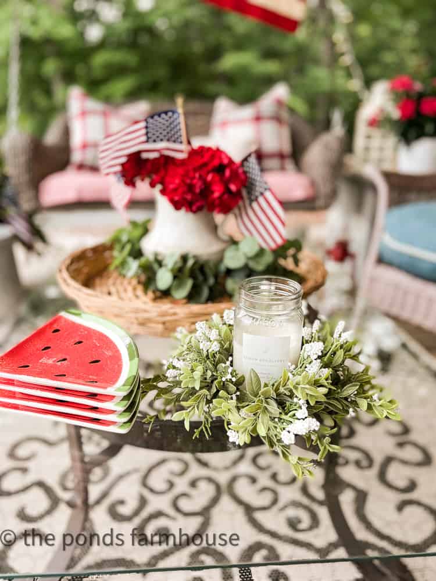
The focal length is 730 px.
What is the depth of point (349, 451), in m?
1.533
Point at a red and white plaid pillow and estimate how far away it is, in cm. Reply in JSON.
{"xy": [258, 126], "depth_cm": 271.3}
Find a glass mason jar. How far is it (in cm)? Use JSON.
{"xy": [268, 326], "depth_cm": 105.4}
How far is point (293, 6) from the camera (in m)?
2.797
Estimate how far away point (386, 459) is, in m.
1.512
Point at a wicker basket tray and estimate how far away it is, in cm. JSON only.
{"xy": [143, 304], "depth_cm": 132.3}
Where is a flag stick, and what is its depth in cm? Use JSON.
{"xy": [182, 119], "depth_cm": 135.2}
